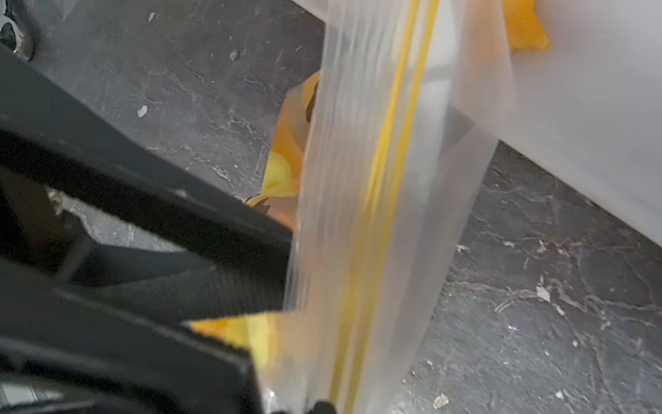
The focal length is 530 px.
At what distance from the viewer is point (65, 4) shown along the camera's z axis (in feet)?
1.172

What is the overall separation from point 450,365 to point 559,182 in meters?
0.077

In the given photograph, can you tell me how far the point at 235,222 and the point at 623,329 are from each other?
0.495 ft

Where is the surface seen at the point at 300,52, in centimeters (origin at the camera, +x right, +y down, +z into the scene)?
(-1.6, -7.5, 26.9)

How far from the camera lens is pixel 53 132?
9.6cm

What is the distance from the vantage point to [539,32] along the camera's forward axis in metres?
0.205

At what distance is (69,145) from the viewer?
3.78 inches

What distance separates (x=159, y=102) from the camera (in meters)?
0.314

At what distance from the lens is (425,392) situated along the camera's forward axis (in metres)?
0.220

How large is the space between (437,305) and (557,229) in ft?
0.174

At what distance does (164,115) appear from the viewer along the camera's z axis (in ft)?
1.016

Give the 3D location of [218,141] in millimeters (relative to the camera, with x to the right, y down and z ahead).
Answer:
(-62, -34, 287)

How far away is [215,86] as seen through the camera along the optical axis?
29.4cm

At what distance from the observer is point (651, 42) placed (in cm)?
19.6

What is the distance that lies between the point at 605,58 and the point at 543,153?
39mm

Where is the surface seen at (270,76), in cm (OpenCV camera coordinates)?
(-3.3, -6.5, 27.7)
